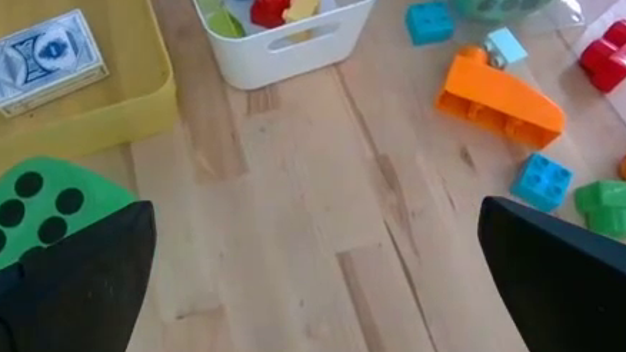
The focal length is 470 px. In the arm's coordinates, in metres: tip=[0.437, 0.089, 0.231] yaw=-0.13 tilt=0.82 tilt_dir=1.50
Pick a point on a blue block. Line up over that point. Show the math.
Blue block: pixel (539, 186)
Going straight down, the gripper lands at: (318, 324)
Offset right in the picture ≈ 0.166 m
Offset up in the picture ≈ 0.094 m
Picture right, in the arm's axes = (cos(yaw), sin(yaw)) = (cos(-0.13), sin(-0.13)) = (0.992, -0.130)
Picture up, in the arm's axes = (-sin(yaw), cos(yaw)) = (0.130, 0.992)
Move = offset right × picture right + offset up × picture up = 0.166 × (0.992, -0.130) + 0.094 × (0.130, 0.992) = (0.177, 0.072) m
Target = tip + move = (0.437, 0.089) + (0.177, 0.072) = (0.614, 0.161) m
Length of the move = √(0.177² + 0.072²) = 0.191 m
Lined up already (within 0.02 m)? 0.191 ≥ 0.02, so no
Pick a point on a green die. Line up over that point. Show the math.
Green die: pixel (50, 198)
Going straight down, the gripper lands at: (318, 324)
Offset right in the picture ≈ -0.159 m
Offset up in the picture ≈ 0.062 m
Picture right, in the arm's axes = (cos(yaw), sin(yaw)) = (cos(-0.13), sin(-0.13)) = (0.992, -0.130)
Picture up, in the arm's axes = (-sin(yaw), cos(yaw)) = (0.130, 0.992)
Move = offset right × picture right + offset up × picture up = -0.159 × (0.992, -0.130) + 0.062 × (0.130, 0.992) = (-0.150, 0.082) m
Target = tip + move = (0.437, 0.089) + (-0.150, 0.082) = (0.287, 0.171) m
Length of the move = √((-0.150)² + 0.082²) = 0.171 m
Lined up already (within 0.02 m)? 0.171 ≥ 0.02, so no
